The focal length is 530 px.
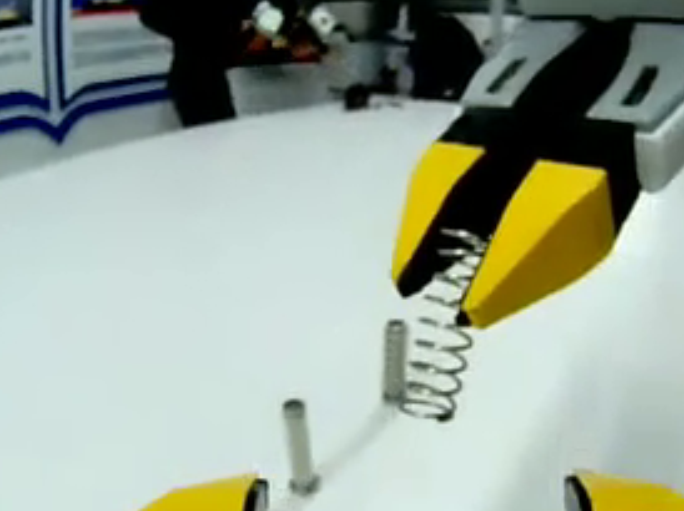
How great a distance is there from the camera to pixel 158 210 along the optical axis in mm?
694

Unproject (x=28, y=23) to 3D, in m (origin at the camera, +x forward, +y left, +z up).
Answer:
(1.756, 1.325, 0.920)

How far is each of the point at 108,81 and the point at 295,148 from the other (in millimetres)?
1603

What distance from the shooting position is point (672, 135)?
123 millimetres

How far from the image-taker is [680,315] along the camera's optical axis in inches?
16.10

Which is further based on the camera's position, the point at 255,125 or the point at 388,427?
the point at 255,125

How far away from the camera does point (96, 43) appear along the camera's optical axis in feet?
6.732

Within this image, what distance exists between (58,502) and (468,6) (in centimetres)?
266.6

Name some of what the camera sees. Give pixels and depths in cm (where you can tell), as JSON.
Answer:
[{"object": "spring", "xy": [443, 332]}, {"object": "standing pin", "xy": [393, 360], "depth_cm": 31.8}]

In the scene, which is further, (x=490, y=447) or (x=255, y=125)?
(x=255, y=125)

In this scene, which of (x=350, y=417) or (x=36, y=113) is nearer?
(x=350, y=417)

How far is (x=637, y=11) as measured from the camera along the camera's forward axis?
15.0 cm

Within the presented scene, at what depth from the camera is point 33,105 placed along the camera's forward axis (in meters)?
1.903

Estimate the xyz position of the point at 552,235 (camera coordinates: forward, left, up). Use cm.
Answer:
(11.9, -5.0, 0.5)

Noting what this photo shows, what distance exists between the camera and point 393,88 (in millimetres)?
2432

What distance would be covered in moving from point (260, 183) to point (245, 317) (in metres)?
0.409

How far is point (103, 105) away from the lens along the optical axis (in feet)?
7.175

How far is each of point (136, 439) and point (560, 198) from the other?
0.283 meters
